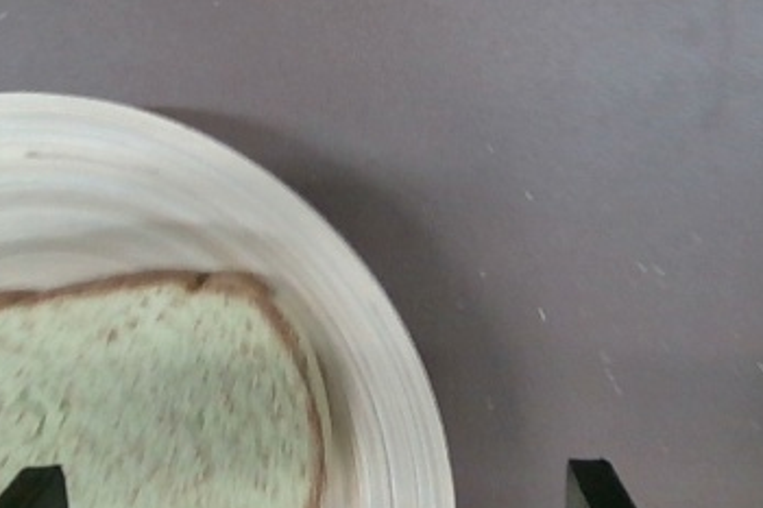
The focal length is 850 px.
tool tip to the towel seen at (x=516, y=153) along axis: not in this picture
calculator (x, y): can't see any calculator
